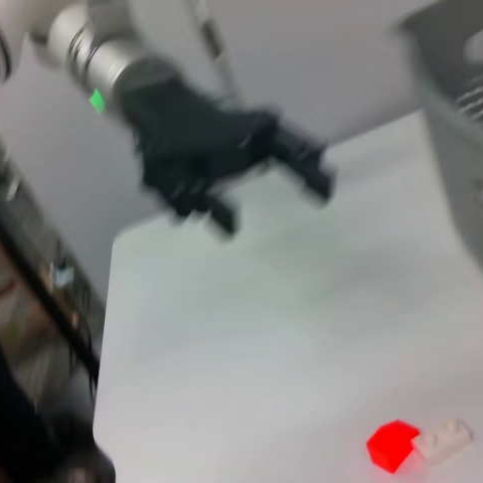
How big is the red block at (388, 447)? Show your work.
Actual size ≈ 3.2 cm
Edge pixels: (375, 464), (407, 425)
Apparent size = √((407 − 375)² + (464 − 425)²) = 50 px
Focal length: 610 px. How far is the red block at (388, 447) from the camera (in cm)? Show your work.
Depth = focal length × actual size ÷ apparent size = 610 × 3.2 ÷ 50 = 39.0 cm
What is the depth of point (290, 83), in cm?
77.7
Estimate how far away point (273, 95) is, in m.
0.781
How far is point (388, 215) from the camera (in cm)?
60.2
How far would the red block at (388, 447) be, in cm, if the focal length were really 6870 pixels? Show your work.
Depth = focal length × actual size ÷ apparent size = 6870 × 3.2 ÷ 50 = 439.7 cm
